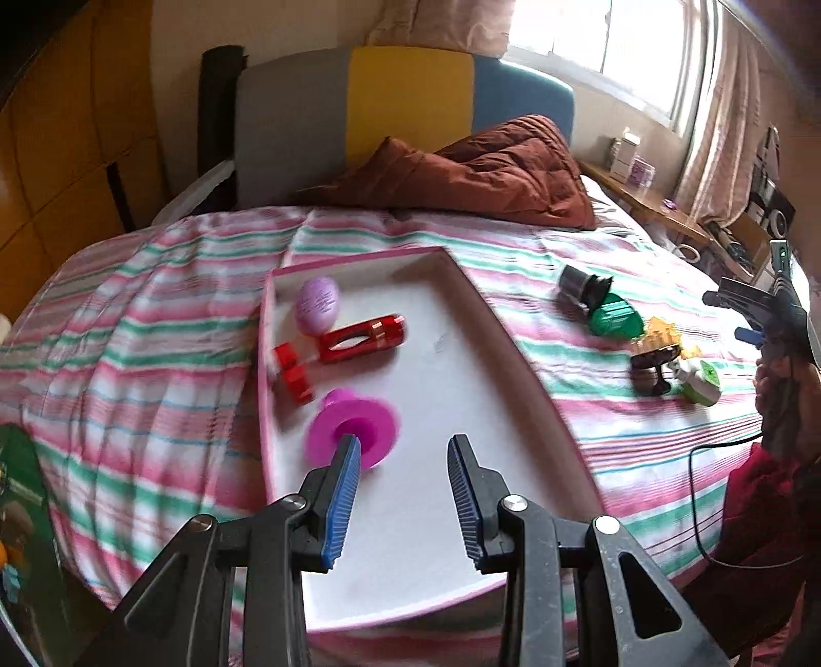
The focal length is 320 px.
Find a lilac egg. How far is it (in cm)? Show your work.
Pixel: (317, 306)
Edges: (294, 306), (339, 306)
Size in the image = 339 - 294 = 45 px
Actual size ≈ 3.7 cm
Distance from the camera = focal length * actual size / size in the image = 320 * 3.7 / 45 = 26.3 cm
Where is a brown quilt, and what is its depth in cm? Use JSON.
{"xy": [462, 177], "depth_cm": 39.3}
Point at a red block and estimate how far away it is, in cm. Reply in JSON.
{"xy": [293, 371], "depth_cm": 20.2}
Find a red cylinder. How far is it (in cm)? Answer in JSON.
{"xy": [362, 332], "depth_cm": 23.5}
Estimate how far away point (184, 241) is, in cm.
37.5
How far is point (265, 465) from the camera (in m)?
0.159
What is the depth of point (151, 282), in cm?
30.7
